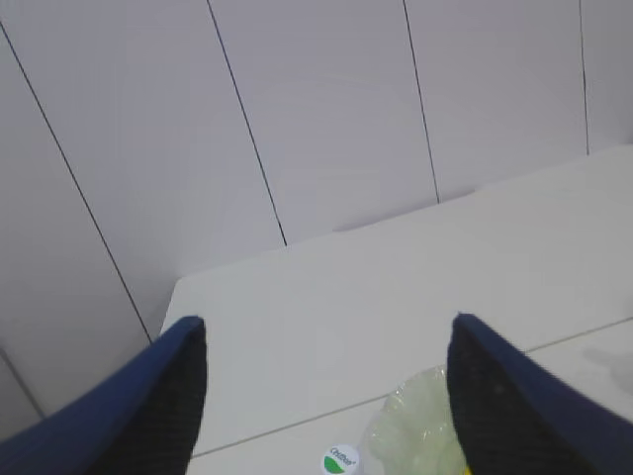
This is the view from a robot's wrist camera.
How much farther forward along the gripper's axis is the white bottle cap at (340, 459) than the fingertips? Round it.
17 centimeters
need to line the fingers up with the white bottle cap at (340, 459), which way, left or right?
right
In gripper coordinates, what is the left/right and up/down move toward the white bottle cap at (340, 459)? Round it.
right: 1 centimeter, down: 22 centimeters
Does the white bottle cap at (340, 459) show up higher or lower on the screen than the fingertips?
lower
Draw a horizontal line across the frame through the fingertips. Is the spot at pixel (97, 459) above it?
no
